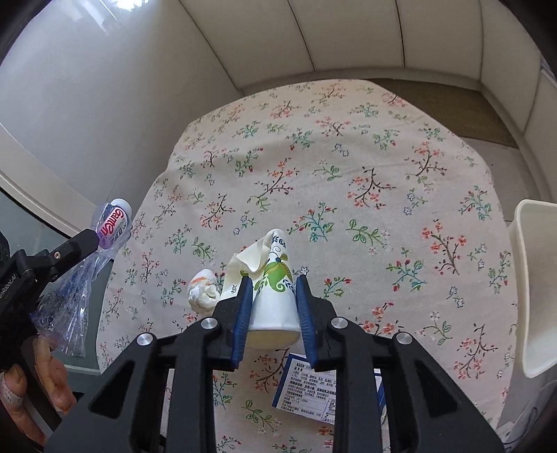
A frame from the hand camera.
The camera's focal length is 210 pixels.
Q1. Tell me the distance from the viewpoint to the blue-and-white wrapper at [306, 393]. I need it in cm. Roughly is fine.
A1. The blue-and-white wrapper at [306, 393] lies at roughly 14 cm from the camera.

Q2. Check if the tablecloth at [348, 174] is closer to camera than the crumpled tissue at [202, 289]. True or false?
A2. False

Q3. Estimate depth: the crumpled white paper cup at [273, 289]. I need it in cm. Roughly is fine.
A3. The camera sees the crumpled white paper cup at [273, 289] at a depth of 11 cm.

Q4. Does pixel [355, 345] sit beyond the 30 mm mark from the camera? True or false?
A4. True

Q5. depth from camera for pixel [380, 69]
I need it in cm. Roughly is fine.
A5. Pixel [380, 69] lies at roughly 65 cm from the camera.

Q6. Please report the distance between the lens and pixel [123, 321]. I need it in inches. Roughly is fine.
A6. Relative to the camera, pixel [123, 321] sits at a depth of 11 in.

